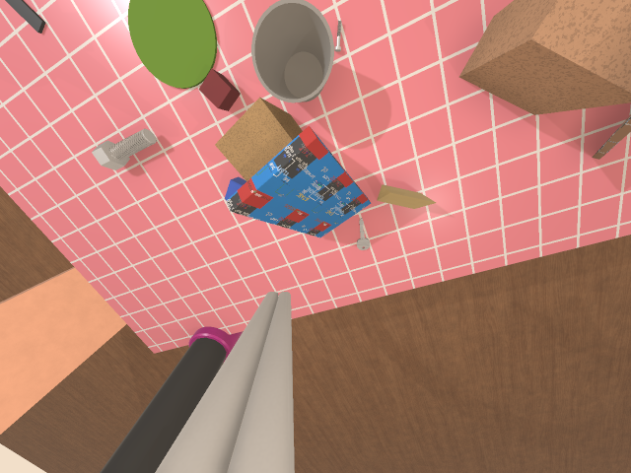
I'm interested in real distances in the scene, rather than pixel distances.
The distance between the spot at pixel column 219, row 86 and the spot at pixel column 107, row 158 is 0.186 metres.
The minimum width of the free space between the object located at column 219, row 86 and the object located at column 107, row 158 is 0.099 metres.
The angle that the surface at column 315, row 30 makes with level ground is 81 deg.
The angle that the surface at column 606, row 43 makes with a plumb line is 90 deg.
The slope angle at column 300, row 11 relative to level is 81 deg.
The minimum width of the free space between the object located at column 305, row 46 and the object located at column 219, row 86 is 0.052 metres.
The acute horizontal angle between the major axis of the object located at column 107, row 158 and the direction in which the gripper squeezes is 21 deg.
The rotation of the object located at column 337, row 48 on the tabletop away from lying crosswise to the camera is 87 deg.
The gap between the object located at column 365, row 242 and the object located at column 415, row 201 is 0.032 metres.
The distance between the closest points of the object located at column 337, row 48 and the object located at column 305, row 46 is 0.016 metres.
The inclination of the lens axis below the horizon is 66 deg.
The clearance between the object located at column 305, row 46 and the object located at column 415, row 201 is 0.131 metres.
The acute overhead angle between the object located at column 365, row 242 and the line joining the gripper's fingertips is 82 deg.
